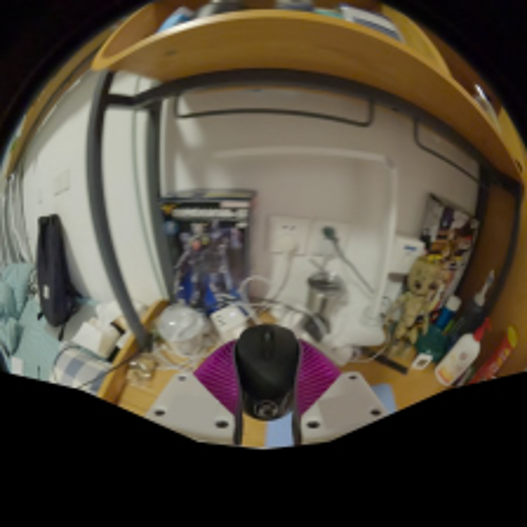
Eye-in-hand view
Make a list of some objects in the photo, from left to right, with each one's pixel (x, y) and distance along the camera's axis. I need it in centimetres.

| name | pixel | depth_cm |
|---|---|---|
| clear plastic container | [182, 328] | 37.0 |
| boxed robot figure | [205, 229] | 38.5 |
| white power adapter | [229, 323] | 42.4 |
| white power outlet | [278, 227] | 44.8 |
| white power adapter | [288, 243] | 46.2 |
| white power outlet | [318, 245] | 46.0 |
| wooden figurine | [424, 278] | 34.4 |

